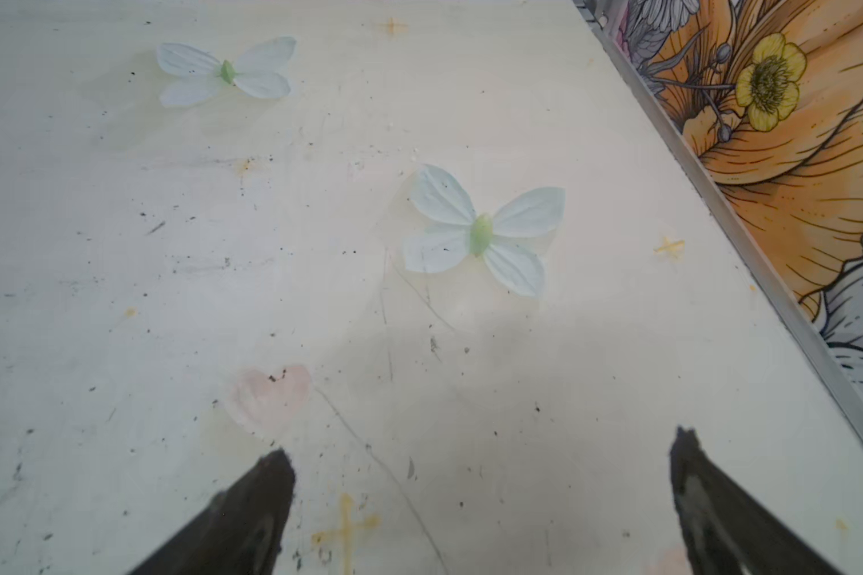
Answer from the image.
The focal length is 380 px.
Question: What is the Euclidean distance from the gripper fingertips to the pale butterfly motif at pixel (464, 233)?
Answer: 157 millimeters

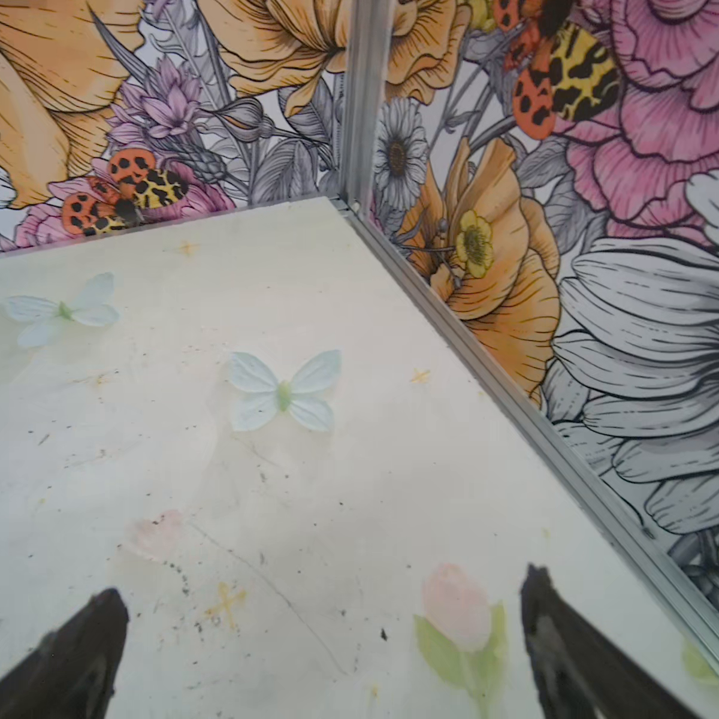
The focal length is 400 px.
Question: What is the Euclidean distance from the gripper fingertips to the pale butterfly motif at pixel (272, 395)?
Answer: 251 millimeters

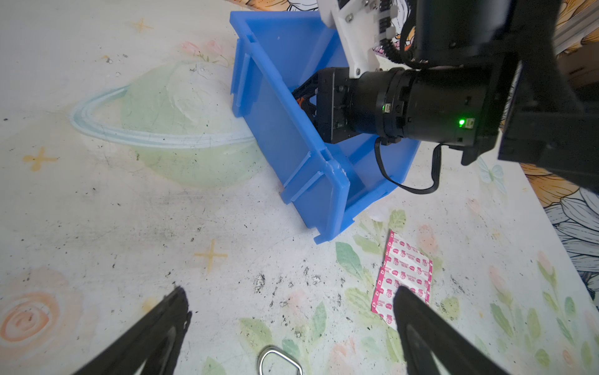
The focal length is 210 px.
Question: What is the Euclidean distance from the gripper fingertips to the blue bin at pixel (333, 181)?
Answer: 108 millimeters

